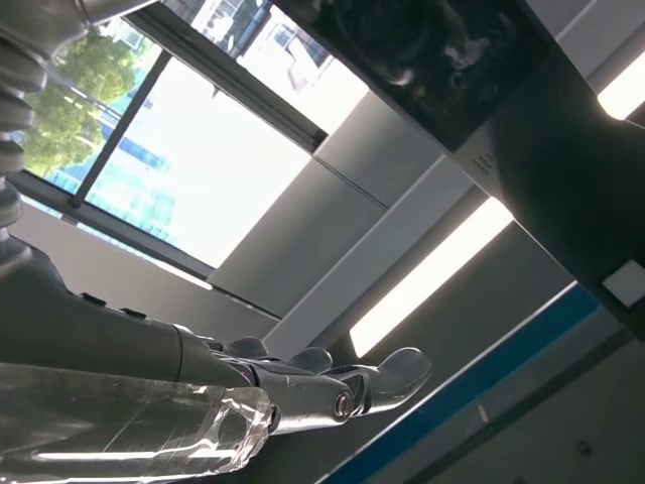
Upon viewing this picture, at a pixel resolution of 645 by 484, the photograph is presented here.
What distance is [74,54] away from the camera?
2556 millimetres

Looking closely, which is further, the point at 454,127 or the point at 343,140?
the point at 343,140

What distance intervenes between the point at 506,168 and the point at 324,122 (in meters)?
2.521

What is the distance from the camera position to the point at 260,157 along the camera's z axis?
2.980 metres

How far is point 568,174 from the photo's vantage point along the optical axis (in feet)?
1.613

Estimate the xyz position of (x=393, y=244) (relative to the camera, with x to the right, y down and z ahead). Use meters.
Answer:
(0.496, 0.017, 3.170)

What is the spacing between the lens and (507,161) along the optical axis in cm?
51.0

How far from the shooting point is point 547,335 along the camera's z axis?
1559mm

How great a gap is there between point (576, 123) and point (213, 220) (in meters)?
2.900

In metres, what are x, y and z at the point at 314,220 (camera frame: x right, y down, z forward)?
(-0.054, -0.152, 3.162)

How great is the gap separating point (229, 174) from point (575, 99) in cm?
272.1

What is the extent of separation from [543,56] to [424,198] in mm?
2580

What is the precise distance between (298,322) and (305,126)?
1.478 metres

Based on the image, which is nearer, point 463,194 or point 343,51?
point 343,51

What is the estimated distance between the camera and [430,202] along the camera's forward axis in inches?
118.00

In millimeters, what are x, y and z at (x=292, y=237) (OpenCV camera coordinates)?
(-213, -33, 3219)

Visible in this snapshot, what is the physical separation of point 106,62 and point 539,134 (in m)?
2.747

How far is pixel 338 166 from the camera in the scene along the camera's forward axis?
2.983m

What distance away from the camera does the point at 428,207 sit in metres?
3.022

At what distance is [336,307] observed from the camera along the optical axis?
11.278 feet
